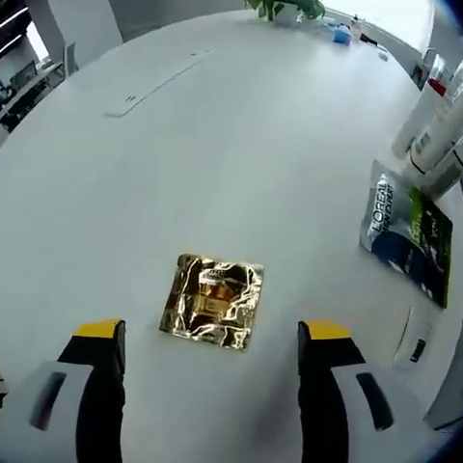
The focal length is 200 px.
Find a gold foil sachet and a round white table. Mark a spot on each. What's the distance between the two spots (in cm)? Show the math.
Gold foil sachet: at (213, 300), depth ~ 14.0 cm
Round white table: at (189, 145), depth ~ 20.0 cm
Gap in the image plane ~ 14.2 cm
Depth gap = 20.0 - 14.0 = 6.0 cm
Distance = sqrt(gap in the image plane**2 + depth gap**2) = sqrt(14.2**2 + 6.0**2) = 15.4 cm
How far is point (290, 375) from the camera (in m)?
0.113
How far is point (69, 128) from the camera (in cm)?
26.3
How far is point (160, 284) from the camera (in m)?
0.150
